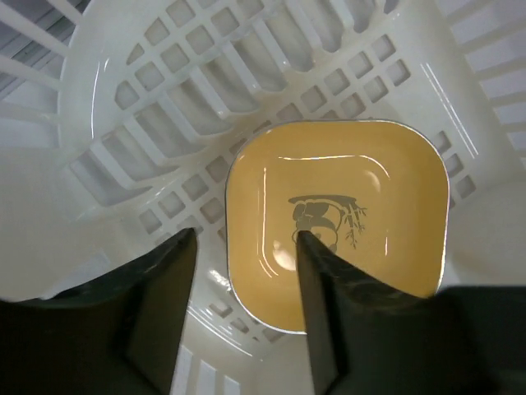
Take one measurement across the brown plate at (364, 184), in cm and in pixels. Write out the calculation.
True size ≈ 14.1 cm
Opposite edges: (227, 228), (445, 223)
Size in pixels = √((445 − 227)² + (228 − 223)²) = 218 px
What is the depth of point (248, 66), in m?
0.23
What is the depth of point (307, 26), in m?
0.21
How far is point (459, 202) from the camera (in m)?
0.26
